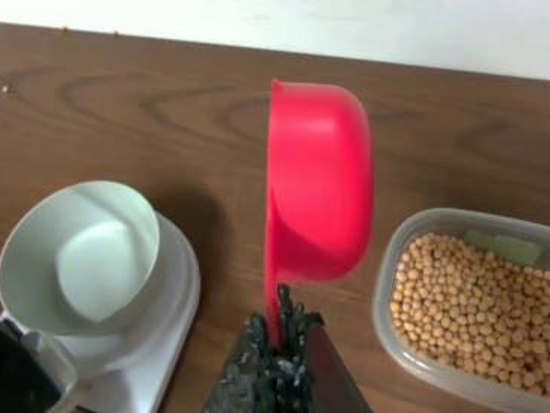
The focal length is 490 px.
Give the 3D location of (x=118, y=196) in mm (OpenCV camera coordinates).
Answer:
(-121, -8, 374)

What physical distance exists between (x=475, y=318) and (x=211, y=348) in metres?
0.193

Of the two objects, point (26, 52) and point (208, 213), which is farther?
point (26, 52)

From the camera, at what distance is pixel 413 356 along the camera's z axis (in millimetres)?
293

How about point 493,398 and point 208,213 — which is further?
point 208,213

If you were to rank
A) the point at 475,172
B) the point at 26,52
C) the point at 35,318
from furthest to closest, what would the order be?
1. the point at 26,52
2. the point at 475,172
3. the point at 35,318

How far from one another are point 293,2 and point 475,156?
23.7 cm

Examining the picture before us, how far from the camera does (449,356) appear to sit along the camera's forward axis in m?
0.307

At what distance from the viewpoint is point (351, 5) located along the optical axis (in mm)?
479

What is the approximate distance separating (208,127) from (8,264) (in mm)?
234

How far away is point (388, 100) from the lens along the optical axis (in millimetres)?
497

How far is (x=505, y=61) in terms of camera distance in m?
0.486

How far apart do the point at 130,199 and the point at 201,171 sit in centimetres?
11.6

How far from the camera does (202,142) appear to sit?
49.4 cm

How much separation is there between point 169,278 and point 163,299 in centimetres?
1.7

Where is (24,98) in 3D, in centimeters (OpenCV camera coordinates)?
(-29.2, -12.6, 55.9)

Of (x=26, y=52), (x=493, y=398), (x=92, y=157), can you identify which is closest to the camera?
(x=493, y=398)

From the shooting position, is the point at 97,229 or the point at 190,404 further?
the point at 97,229

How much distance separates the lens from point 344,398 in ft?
0.221

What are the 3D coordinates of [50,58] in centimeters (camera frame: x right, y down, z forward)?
(-27.9, -18.5, 59.3)

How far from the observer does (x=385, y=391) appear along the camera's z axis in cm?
35.3

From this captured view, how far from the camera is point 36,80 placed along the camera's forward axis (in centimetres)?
57.4

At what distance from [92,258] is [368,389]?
0.766 ft
